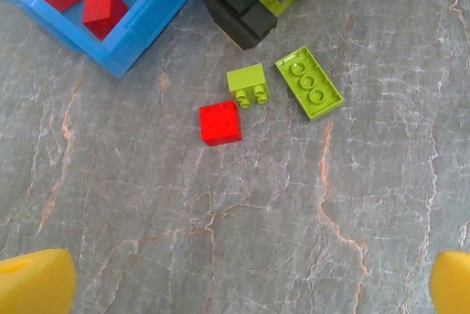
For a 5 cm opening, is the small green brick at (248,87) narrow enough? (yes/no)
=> yes
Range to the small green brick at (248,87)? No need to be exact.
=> 30 cm
